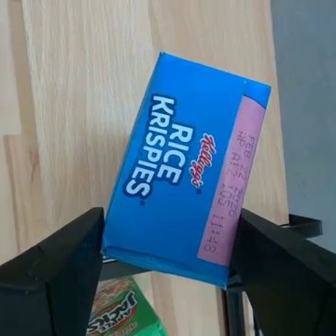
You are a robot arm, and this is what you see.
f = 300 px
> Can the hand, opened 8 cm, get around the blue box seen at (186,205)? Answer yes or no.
yes
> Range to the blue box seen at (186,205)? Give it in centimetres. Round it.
The depth is 9 cm.
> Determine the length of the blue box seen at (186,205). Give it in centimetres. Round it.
Probably 7 cm.
